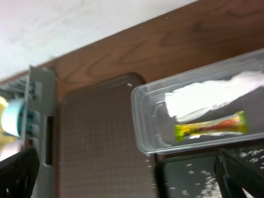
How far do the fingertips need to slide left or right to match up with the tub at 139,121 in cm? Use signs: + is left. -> -2.8
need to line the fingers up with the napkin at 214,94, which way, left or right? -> right
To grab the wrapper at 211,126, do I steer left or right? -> right
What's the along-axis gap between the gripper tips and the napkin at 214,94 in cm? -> 26.0
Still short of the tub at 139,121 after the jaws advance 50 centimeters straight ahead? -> nope
